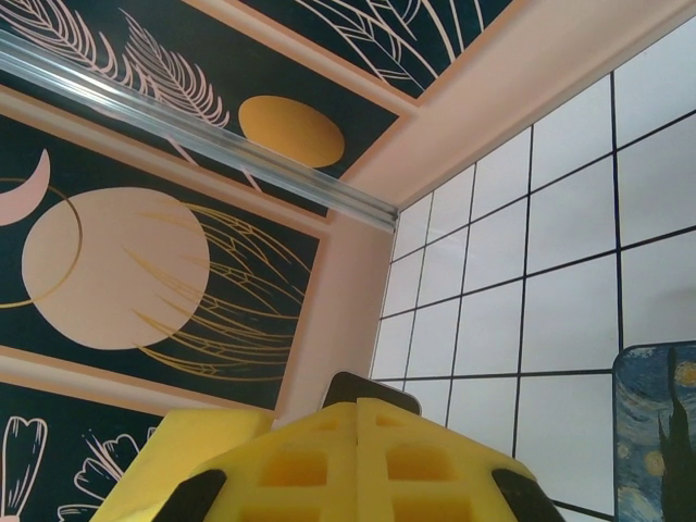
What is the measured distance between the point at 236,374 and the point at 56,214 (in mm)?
352

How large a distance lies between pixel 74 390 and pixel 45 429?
0.054 m

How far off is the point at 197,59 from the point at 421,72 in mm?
306

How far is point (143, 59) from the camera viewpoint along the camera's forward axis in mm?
607

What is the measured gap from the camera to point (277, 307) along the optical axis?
724mm

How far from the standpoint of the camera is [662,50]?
37.7cm

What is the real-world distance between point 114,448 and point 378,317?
424 mm

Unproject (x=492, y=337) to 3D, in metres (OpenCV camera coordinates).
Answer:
(0.152, 0.076, 0.451)

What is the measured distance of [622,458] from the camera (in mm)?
224

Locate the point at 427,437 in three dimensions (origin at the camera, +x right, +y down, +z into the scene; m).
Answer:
(0.014, 0.029, 0.072)

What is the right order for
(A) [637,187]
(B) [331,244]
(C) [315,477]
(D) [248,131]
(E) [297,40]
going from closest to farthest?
1. (C) [315,477]
2. (A) [637,187]
3. (E) [297,40]
4. (D) [248,131]
5. (B) [331,244]

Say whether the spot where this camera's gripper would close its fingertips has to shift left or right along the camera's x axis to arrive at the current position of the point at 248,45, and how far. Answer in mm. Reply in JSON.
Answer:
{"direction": "left", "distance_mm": 129}

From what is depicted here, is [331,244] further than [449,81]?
Yes

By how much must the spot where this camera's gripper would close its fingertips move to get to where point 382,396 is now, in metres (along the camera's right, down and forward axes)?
(0.012, 0.021, 0.087)

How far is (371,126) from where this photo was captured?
64.0cm

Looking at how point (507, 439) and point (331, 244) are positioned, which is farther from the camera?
point (331, 244)

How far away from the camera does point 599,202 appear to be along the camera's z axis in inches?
15.12

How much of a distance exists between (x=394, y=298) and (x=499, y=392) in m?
0.286

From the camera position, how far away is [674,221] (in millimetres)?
317

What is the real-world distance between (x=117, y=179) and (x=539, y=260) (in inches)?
24.06

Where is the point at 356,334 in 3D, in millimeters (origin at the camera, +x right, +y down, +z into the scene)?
(15, 121, 756)

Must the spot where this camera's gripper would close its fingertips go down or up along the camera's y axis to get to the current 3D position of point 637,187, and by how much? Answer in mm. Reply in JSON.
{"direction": "up", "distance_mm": 99}

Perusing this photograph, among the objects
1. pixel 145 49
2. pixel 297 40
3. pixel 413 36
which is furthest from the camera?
pixel 145 49

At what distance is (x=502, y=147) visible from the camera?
54.9 centimetres

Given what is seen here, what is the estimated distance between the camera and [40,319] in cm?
57.9

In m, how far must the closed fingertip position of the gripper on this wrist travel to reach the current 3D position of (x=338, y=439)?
0.022

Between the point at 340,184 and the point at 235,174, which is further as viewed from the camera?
the point at 340,184
